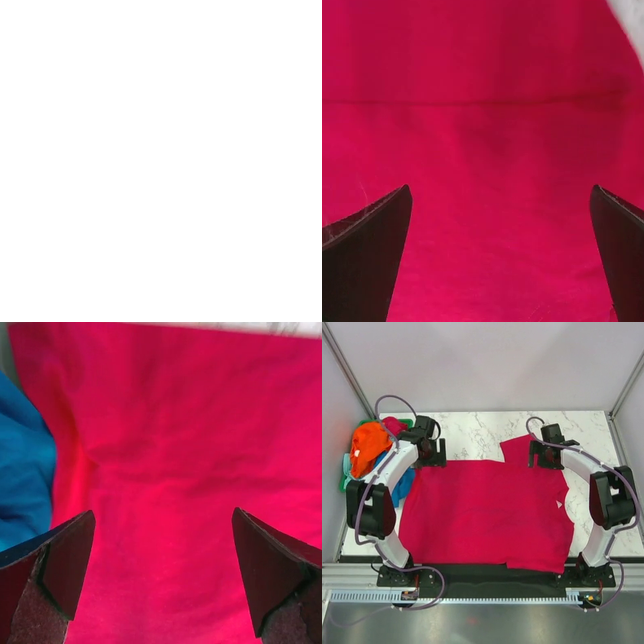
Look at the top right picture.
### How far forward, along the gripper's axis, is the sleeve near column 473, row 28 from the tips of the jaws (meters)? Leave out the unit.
0.081

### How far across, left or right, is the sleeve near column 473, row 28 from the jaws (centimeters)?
left: 1.4

